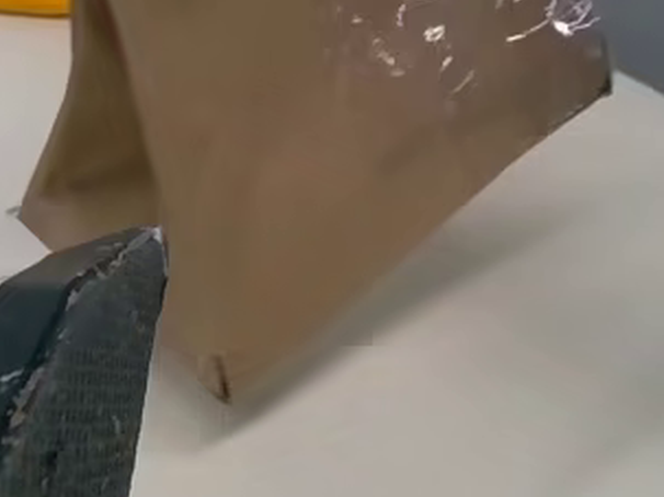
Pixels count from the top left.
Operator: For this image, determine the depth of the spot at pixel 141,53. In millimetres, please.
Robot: Approximately 224 mm.
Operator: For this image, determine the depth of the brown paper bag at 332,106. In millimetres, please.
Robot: Approximately 269 mm.
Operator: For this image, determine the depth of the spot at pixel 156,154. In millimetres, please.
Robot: Approximately 232 mm.
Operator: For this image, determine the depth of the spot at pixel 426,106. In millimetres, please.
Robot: Approximately 290 mm.
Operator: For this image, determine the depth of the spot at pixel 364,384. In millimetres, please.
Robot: Approximately 323 mm.
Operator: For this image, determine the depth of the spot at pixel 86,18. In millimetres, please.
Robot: Approximately 228 mm.
